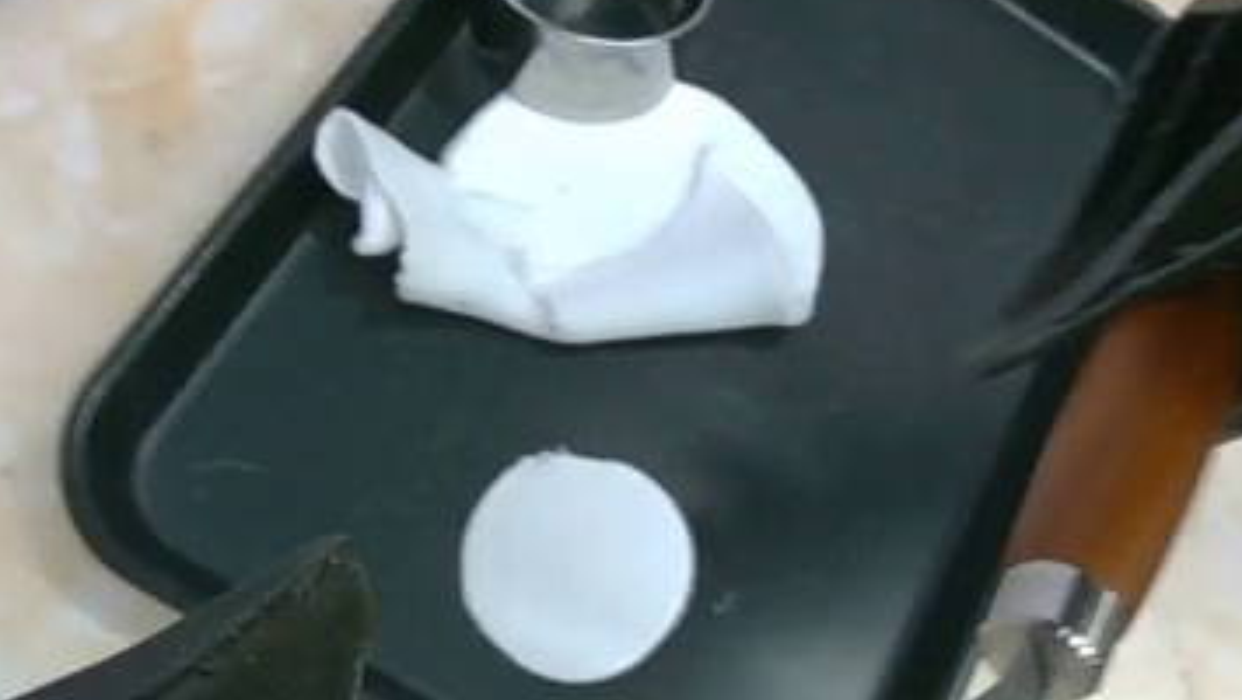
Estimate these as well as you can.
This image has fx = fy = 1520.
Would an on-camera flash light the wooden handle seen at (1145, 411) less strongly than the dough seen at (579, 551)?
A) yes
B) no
B
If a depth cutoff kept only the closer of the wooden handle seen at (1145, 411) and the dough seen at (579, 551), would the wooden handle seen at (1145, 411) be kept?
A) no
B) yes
B
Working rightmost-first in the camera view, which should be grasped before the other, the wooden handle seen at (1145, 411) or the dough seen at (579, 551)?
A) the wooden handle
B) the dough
A
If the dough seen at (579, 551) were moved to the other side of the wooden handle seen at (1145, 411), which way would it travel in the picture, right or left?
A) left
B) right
B
